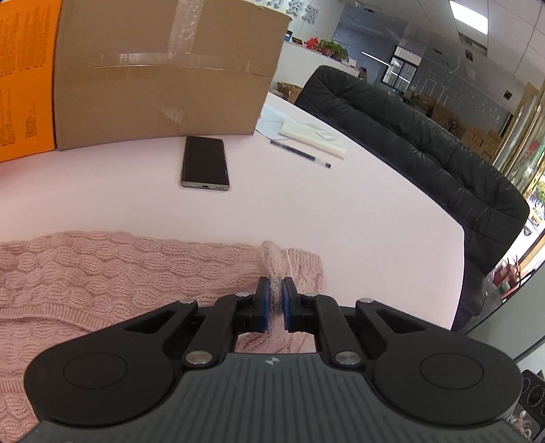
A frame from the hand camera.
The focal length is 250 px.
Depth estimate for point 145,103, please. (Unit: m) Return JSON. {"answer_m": 0.363}
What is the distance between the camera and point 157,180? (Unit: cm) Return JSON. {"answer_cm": 33.6}
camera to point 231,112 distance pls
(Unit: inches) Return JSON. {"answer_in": 18.9}
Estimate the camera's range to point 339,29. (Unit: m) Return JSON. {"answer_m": 4.539}
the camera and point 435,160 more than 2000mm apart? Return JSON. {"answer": false}
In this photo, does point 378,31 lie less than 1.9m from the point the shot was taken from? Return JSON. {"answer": false}
